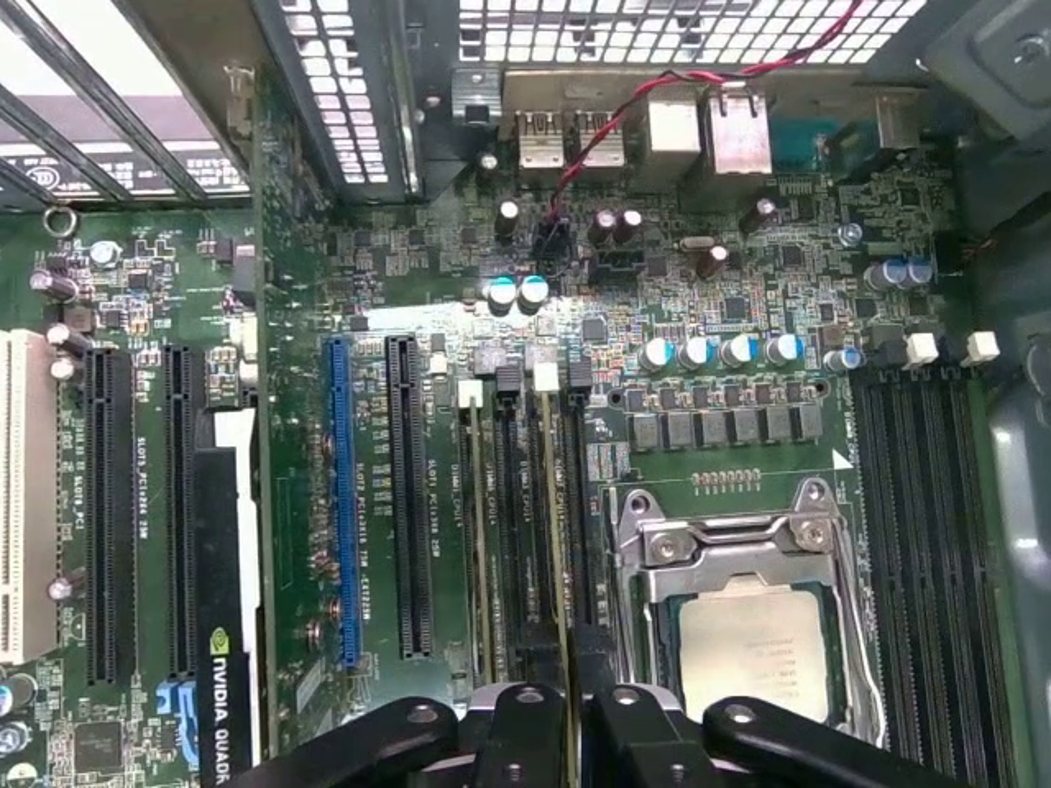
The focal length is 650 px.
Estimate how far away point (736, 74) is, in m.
0.174
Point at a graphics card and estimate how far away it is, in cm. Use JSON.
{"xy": [222, 655], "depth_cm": 11.5}
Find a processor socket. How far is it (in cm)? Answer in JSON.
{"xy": [754, 649], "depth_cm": 18.7}
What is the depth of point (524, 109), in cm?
18.2
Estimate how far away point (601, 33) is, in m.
0.156
